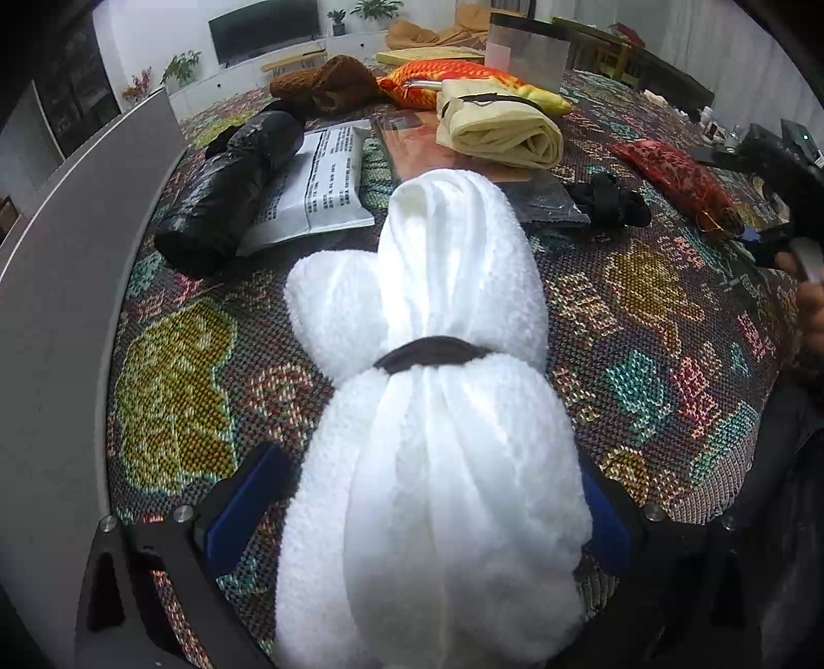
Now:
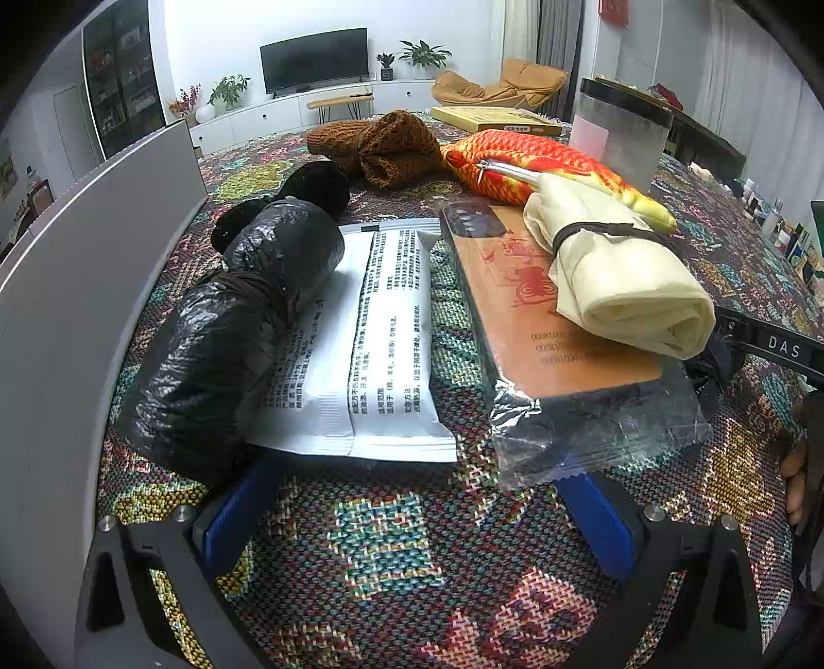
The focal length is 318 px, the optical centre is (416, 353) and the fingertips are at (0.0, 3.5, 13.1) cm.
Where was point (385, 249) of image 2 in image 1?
[330, 137]
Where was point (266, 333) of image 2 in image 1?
[258, 175]
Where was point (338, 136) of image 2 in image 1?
[294, 81]
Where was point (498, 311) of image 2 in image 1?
[408, 160]
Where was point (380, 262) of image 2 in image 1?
[326, 143]
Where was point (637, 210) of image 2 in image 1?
[533, 98]
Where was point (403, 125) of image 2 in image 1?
[343, 65]
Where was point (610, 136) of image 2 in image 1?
[512, 52]
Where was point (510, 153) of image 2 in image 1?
[426, 72]
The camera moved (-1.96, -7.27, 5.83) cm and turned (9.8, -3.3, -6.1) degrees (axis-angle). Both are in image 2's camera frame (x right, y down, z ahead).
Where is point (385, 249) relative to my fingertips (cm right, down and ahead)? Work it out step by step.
Match in image 1: (330, 137)
Lens distortion: too large to triangulate
Depth ≈ 14.7 cm
Right of the camera ≈ -1.5 cm
Down from the camera ≈ -5.0 cm
From the fingertips = (right, down, depth) - fingertips = (-1.5, -5.0, 14.7) - (0.0, 3.5, 13.1) = (-1.5, -8.5, 1.6) cm
Would the fingertips close on that exact spot? no
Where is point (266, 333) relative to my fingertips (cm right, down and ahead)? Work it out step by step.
Match in image 1: (258, 175)
Lens distortion: too large to triangulate
Depth ≈ 9.3 cm
Right of the camera ≈ -4.8 cm
Down from the camera ≈ -0.7 cm
From the fingertips = (right, down, depth) - fingertips = (-4.8, -0.7, 9.3) - (0.0, 3.5, 13.1) = (-4.8, -4.2, -3.8) cm
Would the fingertips close on that exact spot? no
